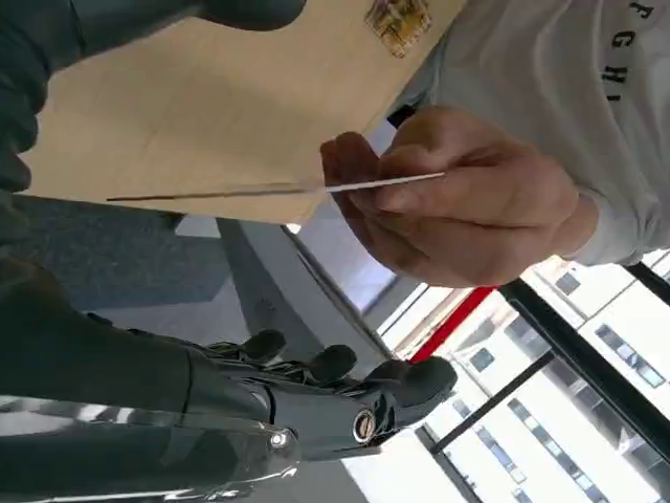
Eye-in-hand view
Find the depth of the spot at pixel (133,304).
About 182.4 centimeters
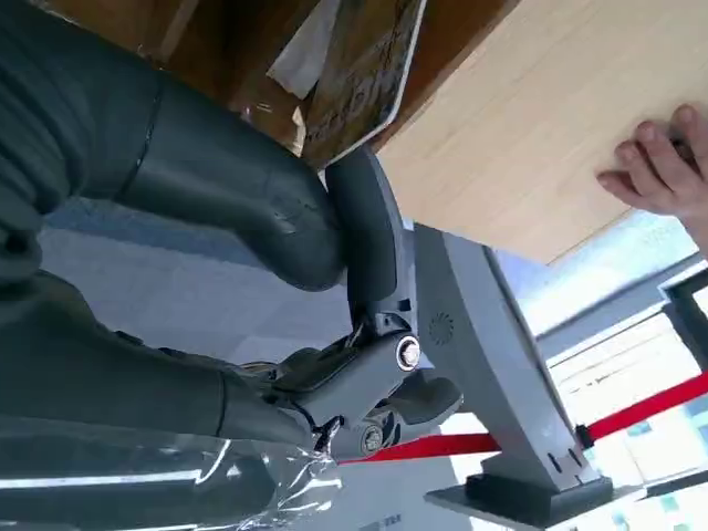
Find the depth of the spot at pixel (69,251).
About 147.1 centimeters
